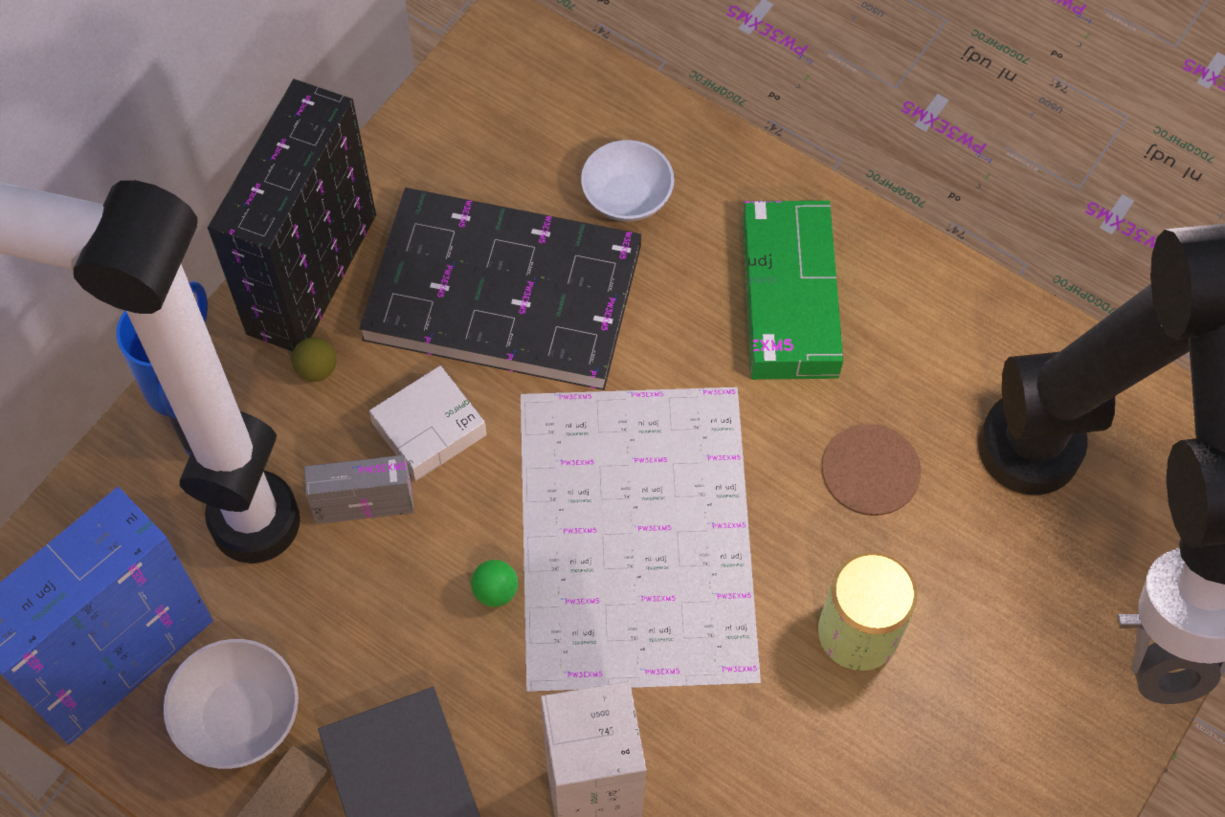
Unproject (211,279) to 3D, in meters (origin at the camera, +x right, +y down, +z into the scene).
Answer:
(-0.465, -0.150, 2.132)

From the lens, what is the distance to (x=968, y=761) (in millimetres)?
1618

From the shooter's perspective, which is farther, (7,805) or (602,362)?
(7,805)

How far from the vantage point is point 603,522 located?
5.624 feet

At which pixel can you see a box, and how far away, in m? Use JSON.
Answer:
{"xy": [594, 752], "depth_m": 1.390}

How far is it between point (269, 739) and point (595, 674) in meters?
0.293

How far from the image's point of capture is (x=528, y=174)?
6.174 ft

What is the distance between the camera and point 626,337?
5.906 ft

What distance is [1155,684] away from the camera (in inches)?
55.37

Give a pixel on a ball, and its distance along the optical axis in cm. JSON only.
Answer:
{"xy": [314, 359], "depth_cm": 174.1}

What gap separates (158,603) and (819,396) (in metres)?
0.649

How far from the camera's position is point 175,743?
1.581 meters

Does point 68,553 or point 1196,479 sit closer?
point 1196,479

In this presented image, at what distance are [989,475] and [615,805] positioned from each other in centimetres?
51.4

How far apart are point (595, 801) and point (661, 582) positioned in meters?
0.294

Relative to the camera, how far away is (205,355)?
4.541 feet

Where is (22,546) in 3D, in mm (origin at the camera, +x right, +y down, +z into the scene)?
(-546, 128, 1699)

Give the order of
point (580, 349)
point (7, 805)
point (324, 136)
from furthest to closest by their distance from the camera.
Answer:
point (7, 805), point (580, 349), point (324, 136)

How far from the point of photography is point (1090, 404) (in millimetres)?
1539
